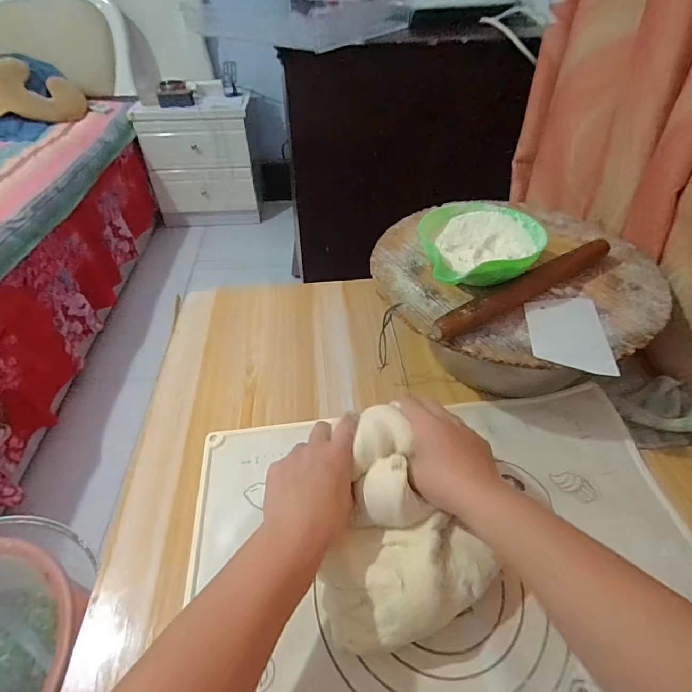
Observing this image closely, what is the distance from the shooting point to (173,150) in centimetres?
182.3

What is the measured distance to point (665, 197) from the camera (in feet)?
1.795

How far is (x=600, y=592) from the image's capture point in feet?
0.943

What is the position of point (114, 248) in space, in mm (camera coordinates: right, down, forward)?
(-848, -355, 1565)

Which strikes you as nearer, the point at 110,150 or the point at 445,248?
the point at 445,248

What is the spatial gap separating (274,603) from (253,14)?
212.6 cm

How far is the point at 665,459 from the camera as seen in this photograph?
496 millimetres

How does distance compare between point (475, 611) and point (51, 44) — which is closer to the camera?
point (475, 611)

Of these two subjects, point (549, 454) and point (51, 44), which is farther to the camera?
point (51, 44)

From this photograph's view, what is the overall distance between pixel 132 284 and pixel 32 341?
603 millimetres

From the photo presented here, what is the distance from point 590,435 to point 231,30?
6.820ft

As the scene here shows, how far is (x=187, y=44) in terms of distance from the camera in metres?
1.869

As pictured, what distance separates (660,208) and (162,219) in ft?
6.598

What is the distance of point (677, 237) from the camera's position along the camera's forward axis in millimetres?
540

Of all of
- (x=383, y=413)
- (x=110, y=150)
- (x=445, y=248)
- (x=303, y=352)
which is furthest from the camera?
(x=110, y=150)

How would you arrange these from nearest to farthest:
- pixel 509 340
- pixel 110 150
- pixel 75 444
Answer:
1. pixel 509 340
2. pixel 75 444
3. pixel 110 150

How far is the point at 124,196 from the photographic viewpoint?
1.635 metres

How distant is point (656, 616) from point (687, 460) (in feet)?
0.998

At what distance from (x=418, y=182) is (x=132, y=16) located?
65.67 inches

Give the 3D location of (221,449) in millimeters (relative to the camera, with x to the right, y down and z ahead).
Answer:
(-152, 127, 524)

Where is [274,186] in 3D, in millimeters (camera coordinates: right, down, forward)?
(-359, -802, 2146)

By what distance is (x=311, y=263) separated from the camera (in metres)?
1.180

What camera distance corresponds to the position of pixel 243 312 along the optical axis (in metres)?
0.709
